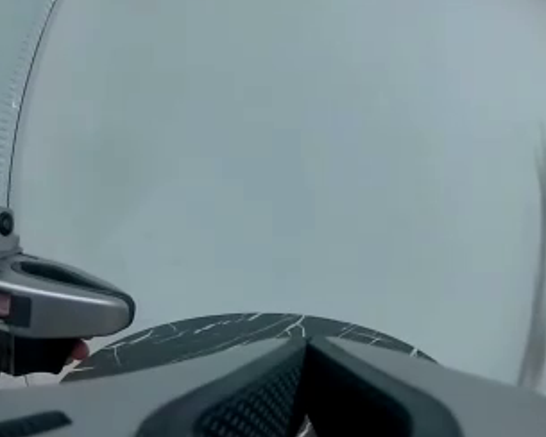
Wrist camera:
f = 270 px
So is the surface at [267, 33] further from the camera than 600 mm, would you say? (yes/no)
Yes.
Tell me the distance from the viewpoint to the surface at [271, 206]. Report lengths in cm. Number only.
89.2
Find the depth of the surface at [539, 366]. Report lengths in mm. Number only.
865
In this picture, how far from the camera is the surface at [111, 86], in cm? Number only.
89.8
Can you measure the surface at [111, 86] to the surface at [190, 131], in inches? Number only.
15.2
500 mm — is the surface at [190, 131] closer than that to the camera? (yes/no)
No.
